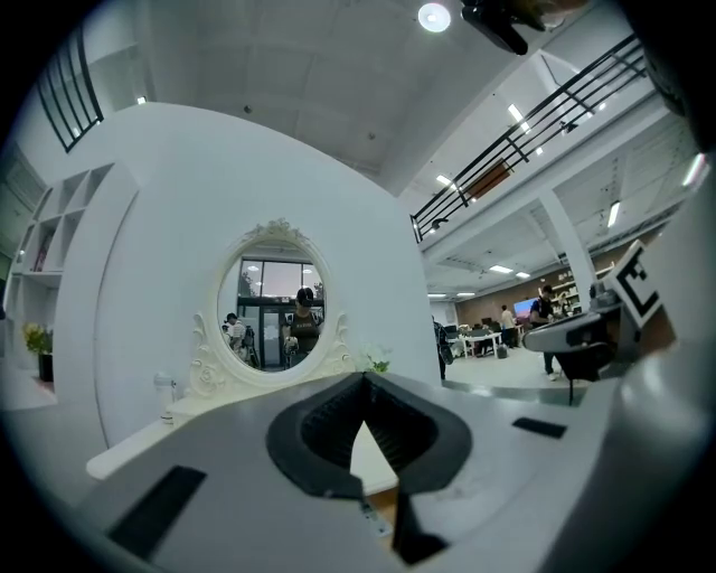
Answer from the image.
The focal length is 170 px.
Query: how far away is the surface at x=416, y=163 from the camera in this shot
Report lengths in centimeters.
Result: About 355.0 cm from the camera.
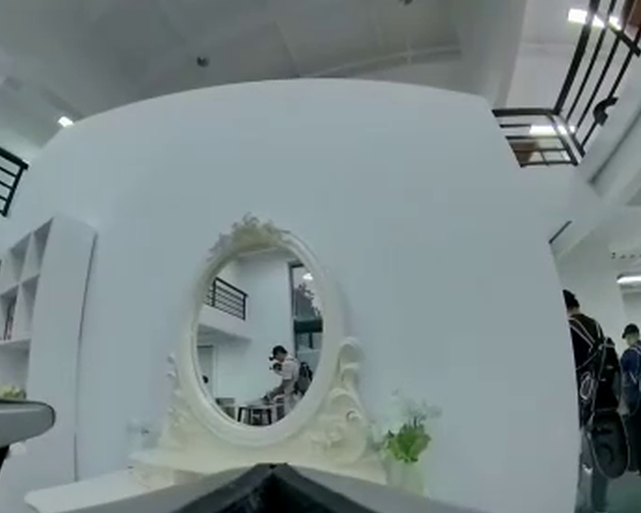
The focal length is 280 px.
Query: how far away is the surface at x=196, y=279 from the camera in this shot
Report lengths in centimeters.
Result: About 89.2 cm from the camera.
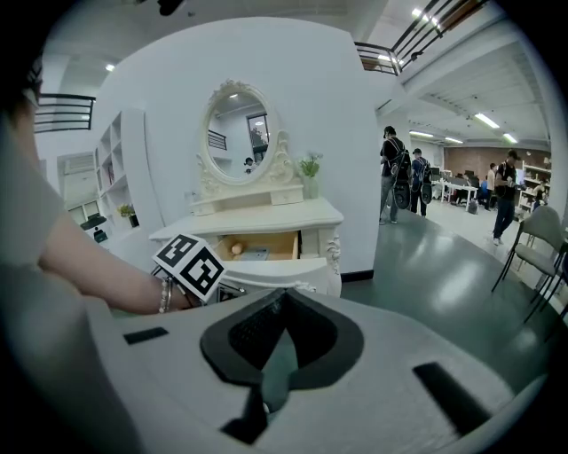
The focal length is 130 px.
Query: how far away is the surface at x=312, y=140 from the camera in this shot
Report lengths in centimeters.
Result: About 70.5 cm from the camera.
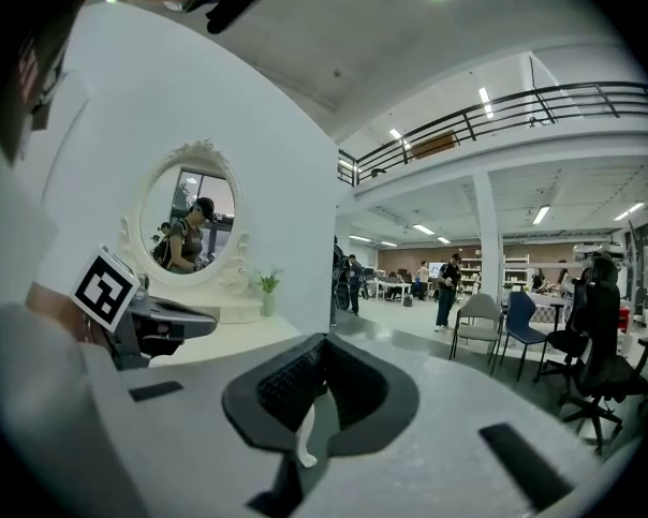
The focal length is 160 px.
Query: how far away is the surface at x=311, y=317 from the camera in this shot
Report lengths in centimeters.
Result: About 102.8 cm from the camera.
